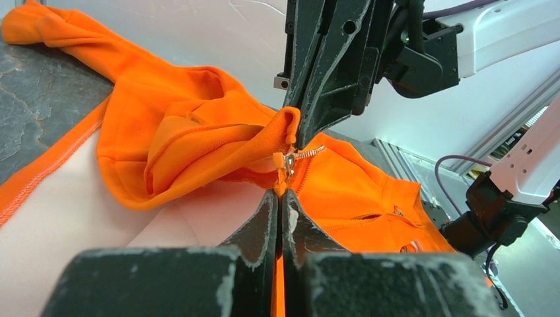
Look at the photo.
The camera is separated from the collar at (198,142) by 7.8 inches.
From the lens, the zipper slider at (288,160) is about 6.1 inches away.
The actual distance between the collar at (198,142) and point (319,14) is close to 4.5 inches.
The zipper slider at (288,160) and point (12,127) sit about 12.2 inches from each other.
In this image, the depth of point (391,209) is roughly 19.2 inches.
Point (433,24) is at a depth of 10.4 inches.
